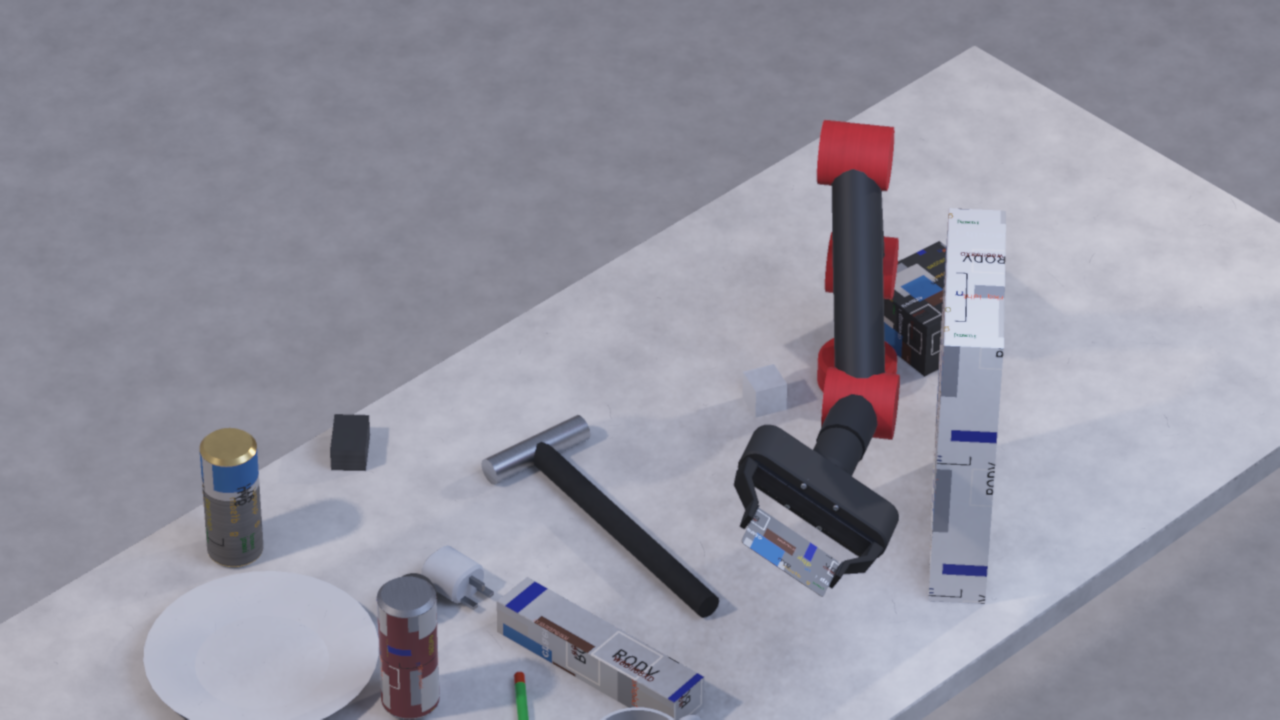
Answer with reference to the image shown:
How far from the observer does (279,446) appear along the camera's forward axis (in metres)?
5.725

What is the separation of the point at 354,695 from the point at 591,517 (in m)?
0.330

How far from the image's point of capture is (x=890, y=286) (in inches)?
170.77

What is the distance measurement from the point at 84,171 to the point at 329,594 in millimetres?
2069

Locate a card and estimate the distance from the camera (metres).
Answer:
[790, 552], 3.911 metres

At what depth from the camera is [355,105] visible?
6275 millimetres

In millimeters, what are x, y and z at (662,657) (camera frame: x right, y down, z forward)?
(20, 269, 4102)

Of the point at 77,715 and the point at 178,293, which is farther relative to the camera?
the point at 178,293

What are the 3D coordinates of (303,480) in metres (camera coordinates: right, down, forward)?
(-0.322, 0.115, 4.345)

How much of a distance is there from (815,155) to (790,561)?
92.5 centimetres

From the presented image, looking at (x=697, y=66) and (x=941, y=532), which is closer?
(x=941, y=532)

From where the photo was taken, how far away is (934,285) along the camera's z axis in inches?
176.21

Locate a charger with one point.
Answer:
(455, 576)

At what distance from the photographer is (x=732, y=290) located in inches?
179.89

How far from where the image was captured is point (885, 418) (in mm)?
4073

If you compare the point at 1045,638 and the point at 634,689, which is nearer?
the point at 634,689

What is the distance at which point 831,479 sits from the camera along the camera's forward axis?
13.046ft

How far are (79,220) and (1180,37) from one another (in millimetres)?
1572

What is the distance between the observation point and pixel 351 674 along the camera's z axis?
412.2cm
